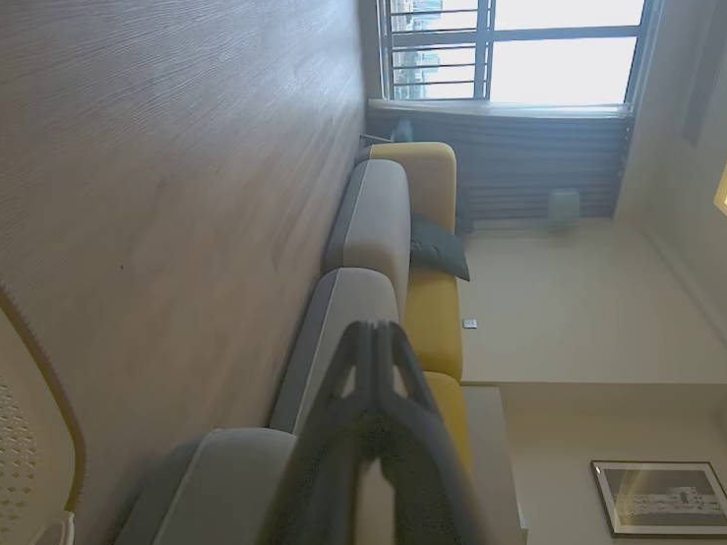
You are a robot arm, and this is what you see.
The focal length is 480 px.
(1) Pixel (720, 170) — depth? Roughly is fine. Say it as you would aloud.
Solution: three hundred twenty-four centimetres
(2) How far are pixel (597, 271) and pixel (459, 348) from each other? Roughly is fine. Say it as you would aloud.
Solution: one hundred seventy centimetres
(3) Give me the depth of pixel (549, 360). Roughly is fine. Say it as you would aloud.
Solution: two hundred seventy-seven centimetres
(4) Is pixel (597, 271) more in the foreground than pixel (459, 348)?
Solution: nope
